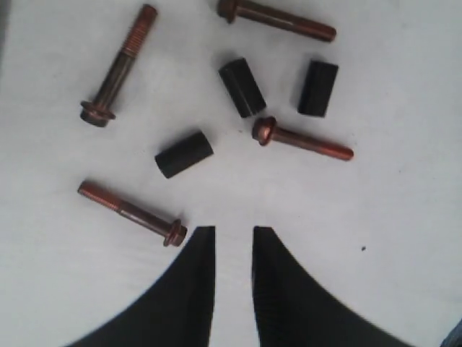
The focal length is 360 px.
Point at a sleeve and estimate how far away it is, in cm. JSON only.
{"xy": [184, 153], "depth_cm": 22.7}
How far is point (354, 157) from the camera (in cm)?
27.2
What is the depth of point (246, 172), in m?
0.27
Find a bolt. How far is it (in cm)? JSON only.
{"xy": [133, 212], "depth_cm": 24.0}
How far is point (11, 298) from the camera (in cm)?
25.7
